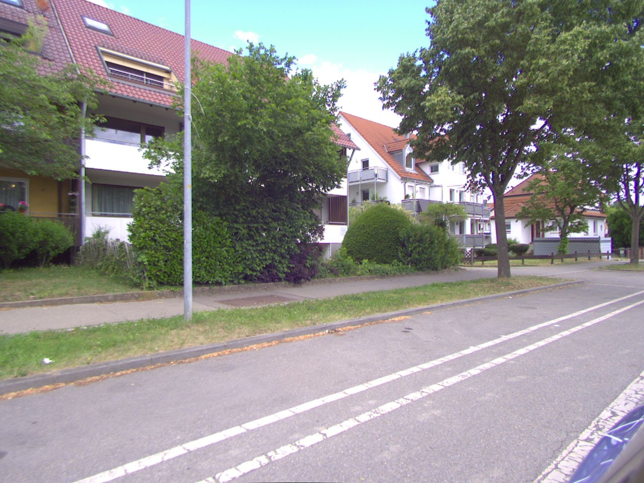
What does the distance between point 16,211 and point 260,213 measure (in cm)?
865

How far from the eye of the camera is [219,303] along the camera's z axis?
836 cm

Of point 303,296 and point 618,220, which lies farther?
point 618,220

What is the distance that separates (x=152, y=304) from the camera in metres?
7.94

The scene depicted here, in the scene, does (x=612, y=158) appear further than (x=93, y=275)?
Yes

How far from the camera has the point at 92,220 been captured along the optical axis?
1435cm

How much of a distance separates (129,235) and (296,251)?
4.59 metres

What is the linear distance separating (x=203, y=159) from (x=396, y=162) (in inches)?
1071

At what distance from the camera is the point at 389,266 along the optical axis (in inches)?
586

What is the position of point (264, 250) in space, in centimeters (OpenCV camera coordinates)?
(-157, 23, 1075)

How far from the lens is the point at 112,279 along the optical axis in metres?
9.95

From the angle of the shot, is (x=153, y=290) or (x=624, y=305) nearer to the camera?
(x=153, y=290)

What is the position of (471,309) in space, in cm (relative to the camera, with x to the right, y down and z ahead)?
(328, 143, 903)

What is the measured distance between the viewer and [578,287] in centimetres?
1352

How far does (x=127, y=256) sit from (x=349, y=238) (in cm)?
960

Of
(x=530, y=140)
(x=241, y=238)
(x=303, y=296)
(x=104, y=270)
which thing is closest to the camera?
(x=303, y=296)

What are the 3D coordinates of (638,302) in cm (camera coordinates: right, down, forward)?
(789, 145, 1053)

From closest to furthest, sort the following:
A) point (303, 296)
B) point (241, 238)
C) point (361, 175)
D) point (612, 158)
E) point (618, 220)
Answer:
point (303, 296)
point (241, 238)
point (612, 158)
point (361, 175)
point (618, 220)

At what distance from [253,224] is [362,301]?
3567mm

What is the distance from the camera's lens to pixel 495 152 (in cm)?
1379

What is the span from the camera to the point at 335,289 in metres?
11.1

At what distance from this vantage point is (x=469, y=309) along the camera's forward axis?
29.5 ft

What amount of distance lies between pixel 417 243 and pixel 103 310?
37.9ft
